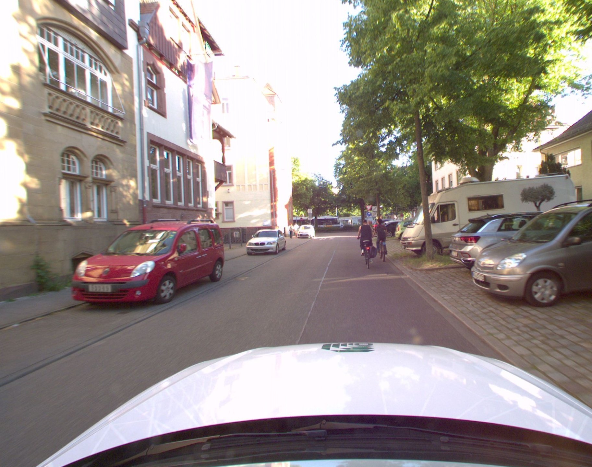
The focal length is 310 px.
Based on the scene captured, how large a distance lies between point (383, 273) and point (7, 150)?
982cm

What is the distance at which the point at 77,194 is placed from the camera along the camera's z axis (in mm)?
10664

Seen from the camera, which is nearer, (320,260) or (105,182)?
(105,182)

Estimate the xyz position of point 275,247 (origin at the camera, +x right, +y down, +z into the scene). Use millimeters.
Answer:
(-996, 757, 17970)

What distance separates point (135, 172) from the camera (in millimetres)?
12668

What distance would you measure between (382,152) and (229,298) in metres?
8.33

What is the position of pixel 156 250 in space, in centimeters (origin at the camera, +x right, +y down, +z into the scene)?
(-369, 44, 923)

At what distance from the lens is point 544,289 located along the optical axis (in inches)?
182

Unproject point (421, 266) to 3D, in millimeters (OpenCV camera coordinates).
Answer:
(4094, 1059, 9740)

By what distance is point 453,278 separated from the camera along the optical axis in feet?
25.1

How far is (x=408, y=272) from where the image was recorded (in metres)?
9.41

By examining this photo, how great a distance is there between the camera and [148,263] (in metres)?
7.20

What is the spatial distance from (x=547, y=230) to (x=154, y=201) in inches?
543

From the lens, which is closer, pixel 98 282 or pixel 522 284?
pixel 522 284

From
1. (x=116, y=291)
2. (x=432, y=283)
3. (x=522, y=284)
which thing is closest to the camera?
(x=522, y=284)

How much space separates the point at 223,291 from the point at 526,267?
690cm

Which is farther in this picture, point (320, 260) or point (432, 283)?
point (320, 260)

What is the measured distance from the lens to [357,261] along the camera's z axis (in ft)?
41.8

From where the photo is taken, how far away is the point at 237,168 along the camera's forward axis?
1421 inches

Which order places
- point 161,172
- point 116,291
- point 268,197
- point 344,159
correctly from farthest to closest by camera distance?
point 268,197 → point 344,159 → point 161,172 → point 116,291

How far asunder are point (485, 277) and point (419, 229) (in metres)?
6.60

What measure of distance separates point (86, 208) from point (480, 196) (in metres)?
13.4

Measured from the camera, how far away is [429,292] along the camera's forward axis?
6580 mm
